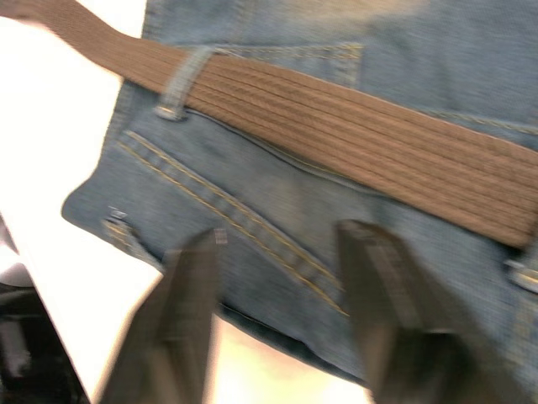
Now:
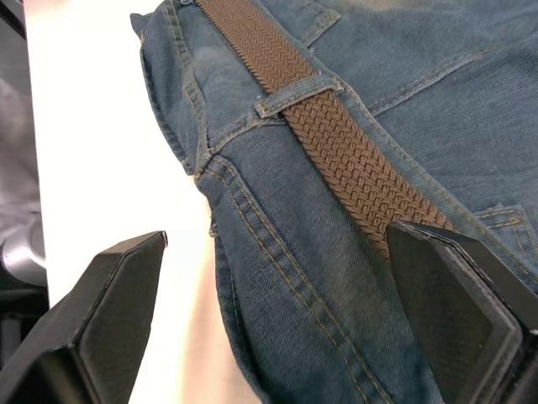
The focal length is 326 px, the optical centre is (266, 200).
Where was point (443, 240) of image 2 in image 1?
on the gripper
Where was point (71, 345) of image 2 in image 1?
on the gripper
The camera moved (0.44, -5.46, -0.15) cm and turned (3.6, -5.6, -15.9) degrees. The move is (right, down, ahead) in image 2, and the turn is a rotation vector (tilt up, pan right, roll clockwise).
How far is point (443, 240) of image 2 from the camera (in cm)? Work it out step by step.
In image 1: it moves with the camera, so can't triangulate
Depth ≈ 7.3 cm
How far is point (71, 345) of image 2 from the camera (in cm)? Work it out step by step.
In image 1: it moves with the camera, so can't triangulate
Depth ≈ 5.4 cm
